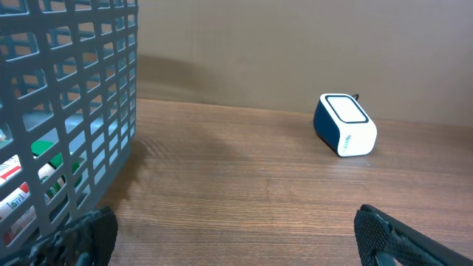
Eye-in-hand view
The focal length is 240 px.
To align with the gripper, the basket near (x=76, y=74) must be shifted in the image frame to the right.
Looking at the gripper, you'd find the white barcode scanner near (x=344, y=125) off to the right in this shot.
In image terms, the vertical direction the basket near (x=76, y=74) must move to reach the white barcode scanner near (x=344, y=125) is down.
